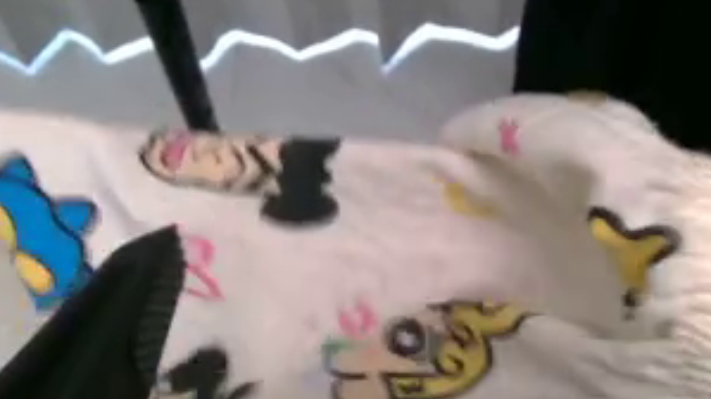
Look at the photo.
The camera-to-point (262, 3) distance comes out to 1.64 m.
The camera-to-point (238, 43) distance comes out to 1.69 m.
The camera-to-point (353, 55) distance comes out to 1.67 m.
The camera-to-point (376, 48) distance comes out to 1.68 m.
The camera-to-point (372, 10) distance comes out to 1.63 m.
